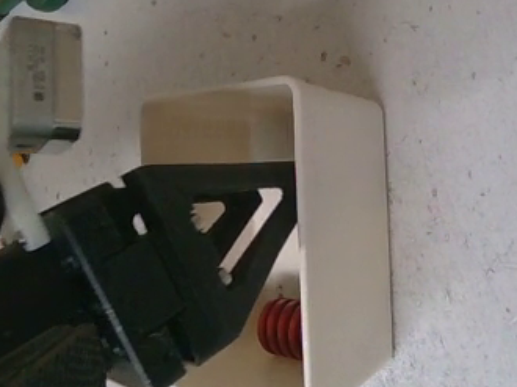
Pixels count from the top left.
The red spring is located 209 mm from the end effector's fingertips.
